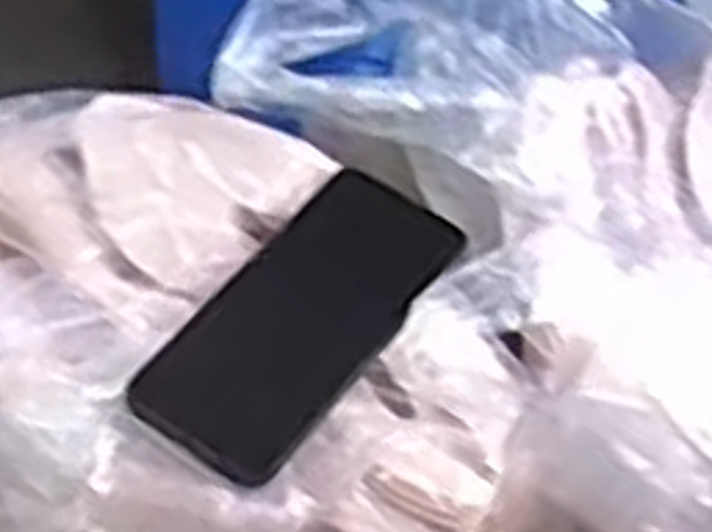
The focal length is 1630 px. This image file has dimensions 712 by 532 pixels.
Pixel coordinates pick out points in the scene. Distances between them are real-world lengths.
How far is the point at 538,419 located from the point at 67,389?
25.3cm

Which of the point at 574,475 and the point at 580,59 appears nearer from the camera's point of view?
the point at 574,475

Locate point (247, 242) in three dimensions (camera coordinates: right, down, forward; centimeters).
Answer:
(-4.9, -1.1, 76.4)

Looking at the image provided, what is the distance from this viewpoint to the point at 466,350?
740 millimetres

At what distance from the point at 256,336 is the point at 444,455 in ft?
1.335

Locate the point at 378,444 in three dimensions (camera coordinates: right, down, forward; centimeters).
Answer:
(1.0, 7.6, 69.9)

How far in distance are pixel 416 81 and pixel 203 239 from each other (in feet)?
0.469

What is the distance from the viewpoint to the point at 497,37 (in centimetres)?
84.8

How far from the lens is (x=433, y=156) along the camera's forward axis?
818 mm

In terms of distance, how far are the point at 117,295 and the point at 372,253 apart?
34.2 centimetres

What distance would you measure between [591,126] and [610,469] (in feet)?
1.269

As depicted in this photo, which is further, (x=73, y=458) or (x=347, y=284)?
(x=347, y=284)

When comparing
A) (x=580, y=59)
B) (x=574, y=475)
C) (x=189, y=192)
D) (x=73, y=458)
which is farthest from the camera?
(x=580, y=59)

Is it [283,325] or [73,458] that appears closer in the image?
[73,458]

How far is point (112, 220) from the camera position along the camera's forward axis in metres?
0.767

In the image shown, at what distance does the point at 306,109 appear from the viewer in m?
0.802

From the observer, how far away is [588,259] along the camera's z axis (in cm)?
75.5

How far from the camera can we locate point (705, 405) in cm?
72.6

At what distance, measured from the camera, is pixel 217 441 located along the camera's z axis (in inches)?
44.31

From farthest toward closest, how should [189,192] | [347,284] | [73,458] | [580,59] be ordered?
[347,284]
[580,59]
[189,192]
[73,458]

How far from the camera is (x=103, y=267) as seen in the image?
29.95 inches

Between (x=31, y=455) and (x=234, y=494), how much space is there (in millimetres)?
88

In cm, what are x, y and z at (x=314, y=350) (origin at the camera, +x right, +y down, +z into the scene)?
(-2.7, 5.6, 109.8)
